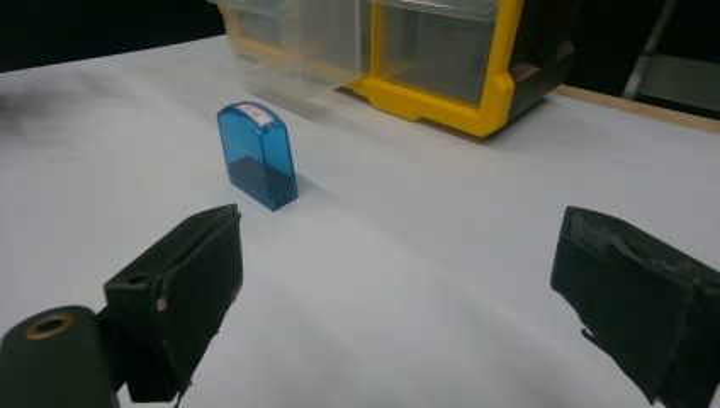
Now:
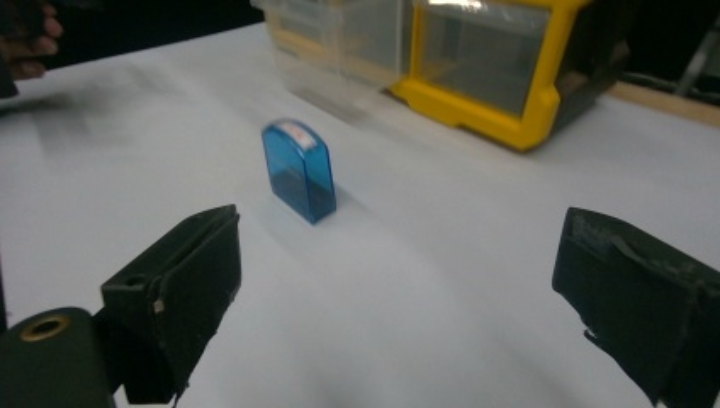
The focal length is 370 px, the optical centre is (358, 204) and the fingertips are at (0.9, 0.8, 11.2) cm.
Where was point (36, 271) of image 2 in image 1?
out of view
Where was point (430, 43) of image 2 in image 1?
[389, 43]
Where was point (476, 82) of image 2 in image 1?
[434, 76]
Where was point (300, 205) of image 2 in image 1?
[259, 191]
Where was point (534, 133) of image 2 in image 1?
[492, 119]
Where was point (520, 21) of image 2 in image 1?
[472, 9]
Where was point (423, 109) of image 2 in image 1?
[385, 105]
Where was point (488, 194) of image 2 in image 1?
[452, 178]
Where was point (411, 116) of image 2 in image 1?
[373, 113]
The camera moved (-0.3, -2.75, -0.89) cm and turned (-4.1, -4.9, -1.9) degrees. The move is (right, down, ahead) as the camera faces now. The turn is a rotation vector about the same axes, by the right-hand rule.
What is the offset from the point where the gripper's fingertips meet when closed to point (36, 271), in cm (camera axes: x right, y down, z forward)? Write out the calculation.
Match in image 1: out of view, so can't triangulate
Depth by eye ≈ 22.7 cm
Right of the camera ≈ -20.0 cm
Down from the camera ≈ 4.1 cm
From the fingertips = (right, down, depth) − fingertips = (-20.0, 4.1, 22.7) − (0.9, 0.8, 11.2) = (-20.9, 3.3, 11.5) cm
Between the fingers? no
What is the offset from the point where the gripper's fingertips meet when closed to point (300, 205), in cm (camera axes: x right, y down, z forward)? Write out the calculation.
Match in image 1: (259, 191)
Lens distortion: small
With the camera's turn undone = (259, 191) rotated by (4.1, 4.9, 1.9) degrees = (293, 162)
Parallax in y = 162 − 205 = -43 px
Pixels from centre = 162 − 204 = -42 px
Depth = (focal length × move down − pixels from centre × move ahead) ÷ parallax = (370 × (-2.75) − (-42) × (-0.89)) ÷ (-43) = (-1017.5 − 37.38) ÷ (-43) = -1054.88 ÷ (-43) = 24.5 cm
Right of the camera = (x − centre x) × depth ÷ focal length = (300 − 358) × 24.5 ÷ 370 = -3.8 cm
Down from the camera = (y − centre y) × depth ÷ focal length = (205 − 204) × 24.5 ÷ 370 = 0.1 cm
From the fingertips = (right, down, depth) − fingertips = (-3.8, 0.1, 24.5) − (0.9, 0.8, 11.2) = (-4.7, -0.7, 13.3) cm
Between the fingers? no
